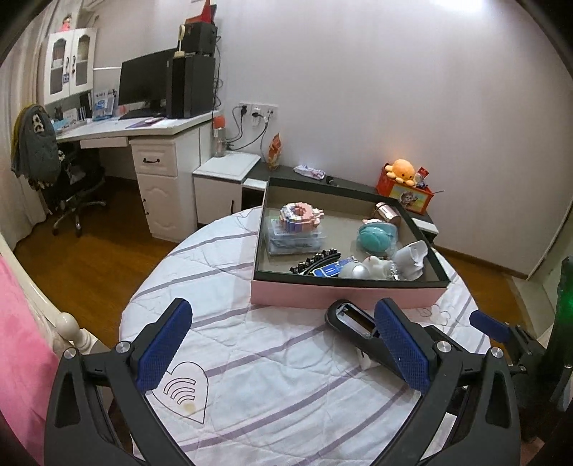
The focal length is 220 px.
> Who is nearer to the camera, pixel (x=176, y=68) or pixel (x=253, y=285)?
pixel (x=253, y=285)
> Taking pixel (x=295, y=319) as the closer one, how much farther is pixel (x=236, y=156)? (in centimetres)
109.2
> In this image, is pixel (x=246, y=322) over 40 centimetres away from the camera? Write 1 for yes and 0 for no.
0
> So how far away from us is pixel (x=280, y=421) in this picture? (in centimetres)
15.4
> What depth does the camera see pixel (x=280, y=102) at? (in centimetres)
117.2
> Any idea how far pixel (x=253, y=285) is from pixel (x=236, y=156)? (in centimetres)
126.8
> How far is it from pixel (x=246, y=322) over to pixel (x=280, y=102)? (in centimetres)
130.5
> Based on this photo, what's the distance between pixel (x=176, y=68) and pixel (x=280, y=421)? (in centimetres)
134.4
